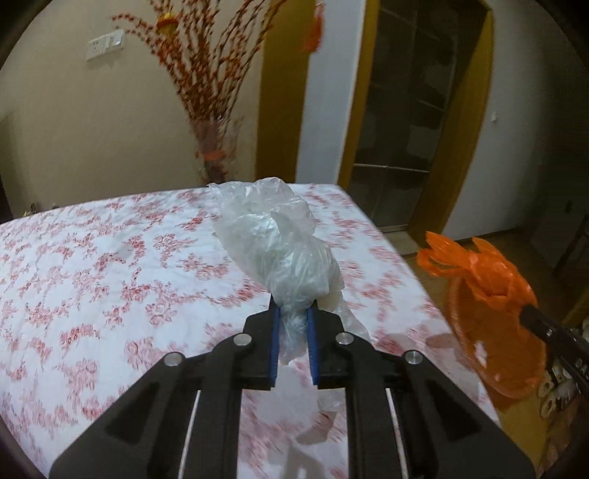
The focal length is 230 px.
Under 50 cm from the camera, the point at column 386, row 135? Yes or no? no
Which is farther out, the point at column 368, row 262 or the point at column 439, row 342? The point at column 368, row 262, it's more distant.
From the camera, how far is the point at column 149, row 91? Somewhere near 53.7 cm.
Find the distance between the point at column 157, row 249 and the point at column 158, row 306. That's roughly 10.2 cm.
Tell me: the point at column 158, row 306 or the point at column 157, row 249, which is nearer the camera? The point at column 158, row 306 is in front.
